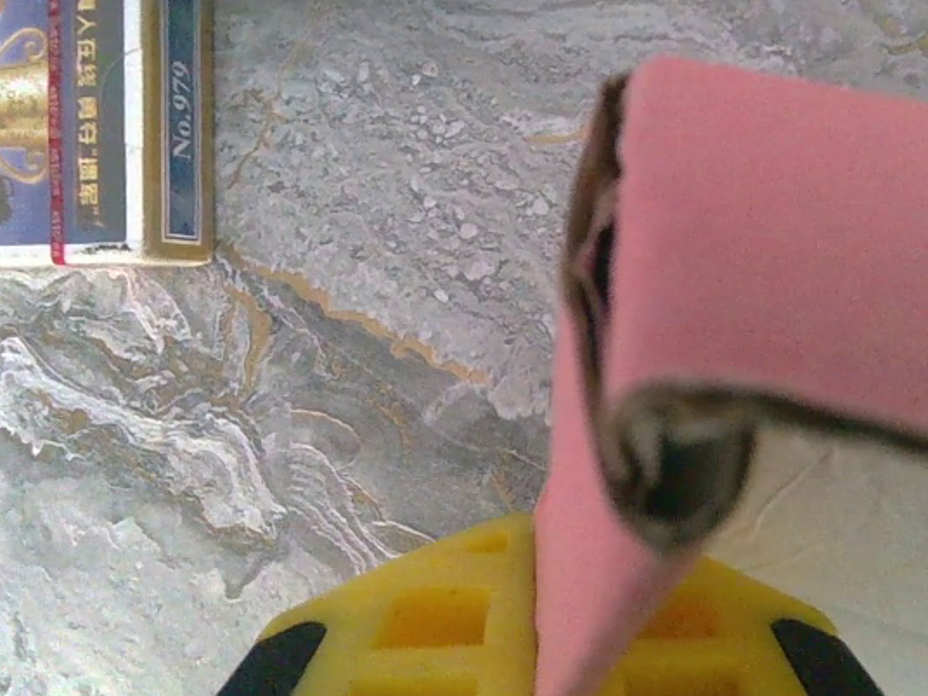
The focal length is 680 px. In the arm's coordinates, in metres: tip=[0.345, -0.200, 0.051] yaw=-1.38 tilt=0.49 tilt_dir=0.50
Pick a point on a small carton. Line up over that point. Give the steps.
Small carton: at (90, 28)
Where the gripper would land: (577, 486)
Offset right in the picture ≈ -0.086 m
Offset up in the picture ≈ 0.086 m
Picture right, in the arm's axes = (cos(yaw), sin(yaw)) = (cos(-1.38), sin(-1.38)) = (0.190, -0.982)
Picture up, in the arm's axes = (-sin(yaw), cos(yaw)) = (0.982, 0.190)
Move = offset right × picture right + offset up × picture up = -0.086 × (0.190, -0.982) + 0.086 × (0.982, 0.190) = (0.068, 0.101) m
Goal = tip + move = (0.345, -0.200) + (0.068, 0.101) = (0.413, -0.099) m
Distance to move = √(0.068² + 0.101²) = 0.122 m
Already lined up (within 0.02 m)? 0.122 ≥ 0.02, so no
